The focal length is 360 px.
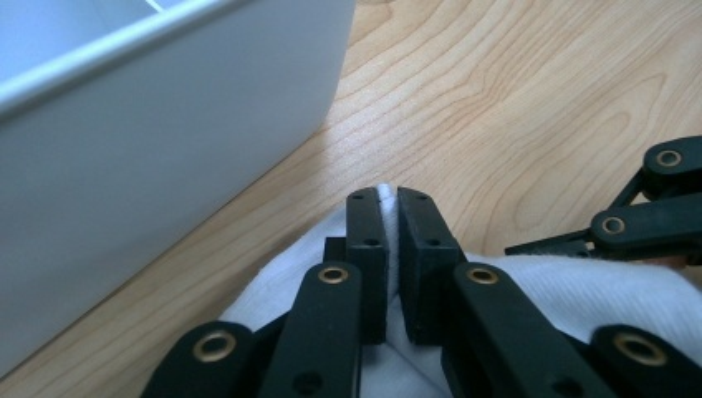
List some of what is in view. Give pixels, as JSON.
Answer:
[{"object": "sock", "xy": [580, 291]}]

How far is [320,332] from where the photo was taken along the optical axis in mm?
57

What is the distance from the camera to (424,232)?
87 millimetres

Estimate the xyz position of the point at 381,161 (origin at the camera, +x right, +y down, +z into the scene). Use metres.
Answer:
(0.018, -0.022, 0.209)

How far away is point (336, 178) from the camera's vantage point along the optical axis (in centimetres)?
20.0

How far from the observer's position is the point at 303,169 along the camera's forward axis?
0.20 metres

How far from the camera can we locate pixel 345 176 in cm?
20.2

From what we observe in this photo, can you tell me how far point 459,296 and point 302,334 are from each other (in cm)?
3.1

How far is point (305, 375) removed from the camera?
1.97 inches

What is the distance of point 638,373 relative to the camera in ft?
0.17

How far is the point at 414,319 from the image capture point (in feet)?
0.28

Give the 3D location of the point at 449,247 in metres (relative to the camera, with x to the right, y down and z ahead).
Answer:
(0.022, 0.011, 0.081)

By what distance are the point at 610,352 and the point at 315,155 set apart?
16.6 centimetres

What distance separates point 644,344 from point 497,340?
0.02m
